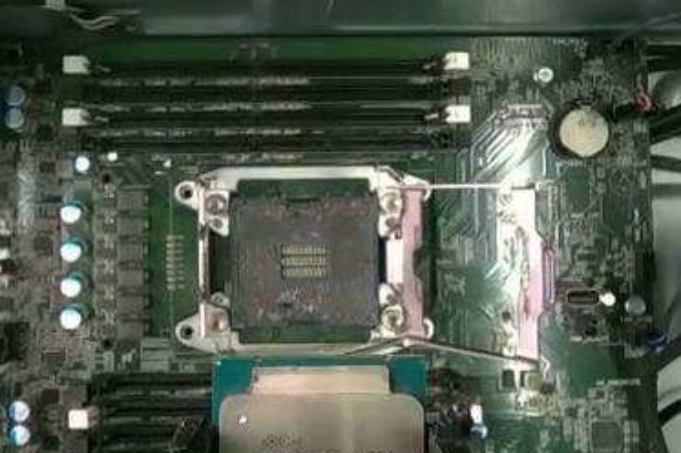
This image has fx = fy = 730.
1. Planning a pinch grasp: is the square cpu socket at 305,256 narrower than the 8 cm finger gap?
Yes.
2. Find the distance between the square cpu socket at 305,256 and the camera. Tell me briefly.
The camera is separated from the square cpu socket at 305,256 by 0.290 m.
